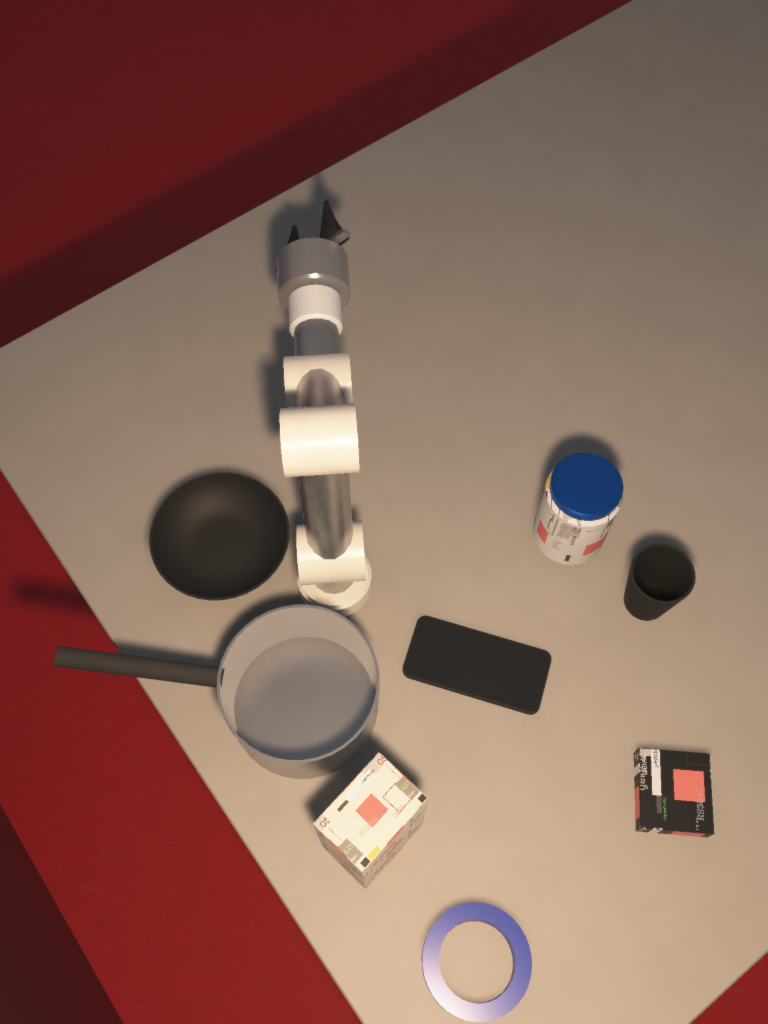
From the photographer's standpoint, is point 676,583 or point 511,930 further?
point 676,583

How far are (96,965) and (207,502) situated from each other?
953mm

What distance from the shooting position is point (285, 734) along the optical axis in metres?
1.115

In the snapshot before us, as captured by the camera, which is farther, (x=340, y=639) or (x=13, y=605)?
(x=13, y=605)

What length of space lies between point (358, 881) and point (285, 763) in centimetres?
14.8

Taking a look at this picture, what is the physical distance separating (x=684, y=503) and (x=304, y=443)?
0.542 meters

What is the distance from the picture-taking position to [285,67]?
2.639 m

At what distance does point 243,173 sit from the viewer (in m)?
2.479

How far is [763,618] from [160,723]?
114.8 cm

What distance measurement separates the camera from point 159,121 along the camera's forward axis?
8.384 ft

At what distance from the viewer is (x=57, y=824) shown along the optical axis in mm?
1805

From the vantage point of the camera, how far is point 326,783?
43.15 inches

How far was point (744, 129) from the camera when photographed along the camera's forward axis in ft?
4.975

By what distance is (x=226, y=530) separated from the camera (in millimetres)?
1224

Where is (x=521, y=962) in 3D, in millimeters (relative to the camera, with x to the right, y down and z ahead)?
(136, 446, 996)

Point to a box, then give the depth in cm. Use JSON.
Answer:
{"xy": [673, 792], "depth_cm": 106.5}

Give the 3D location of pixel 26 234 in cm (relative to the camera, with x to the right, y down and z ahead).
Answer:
(-85.2, -66.1, 239.6)

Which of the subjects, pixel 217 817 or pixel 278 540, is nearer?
pixel 278 540
